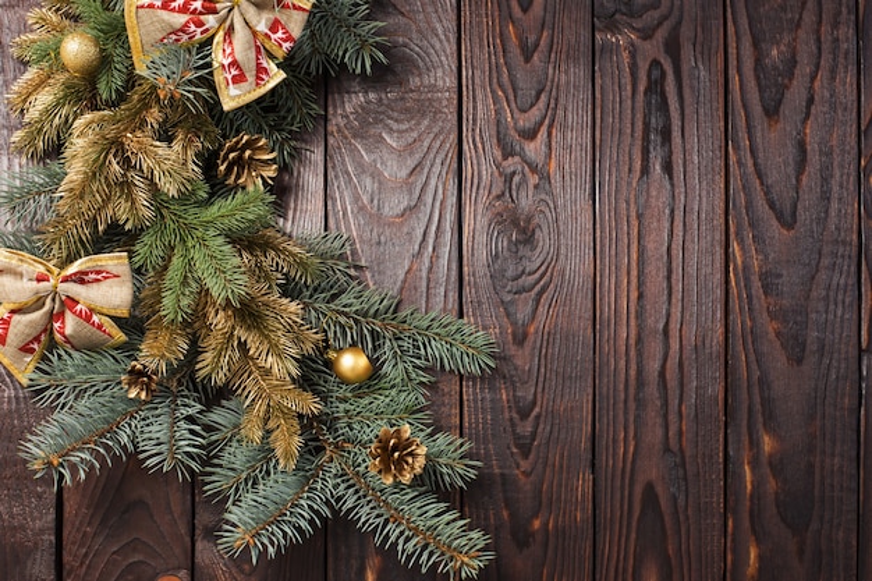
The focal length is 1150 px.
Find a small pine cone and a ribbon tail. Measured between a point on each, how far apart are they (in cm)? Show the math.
Small pine cone: at (397, 456), depth: about 84.3 cm
Ribbon tail: at (241, 67), depth: about 85.1 cm
Difference across the image: about 30.8 cm
Depth difference = 85.1 - 84.3 = 0.8 cm
Total distance = sqrt(difference across the image^2 + depth difference^2) = sqrt(30.8^2 + 0.8^2) = 30.8 cm
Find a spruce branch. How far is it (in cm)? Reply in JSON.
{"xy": [82, 436], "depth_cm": 84.7}
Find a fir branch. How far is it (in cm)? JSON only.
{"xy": [397, 329], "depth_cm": 90.8}
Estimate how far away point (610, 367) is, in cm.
93.2
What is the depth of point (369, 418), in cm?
88.7
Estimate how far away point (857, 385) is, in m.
0.927
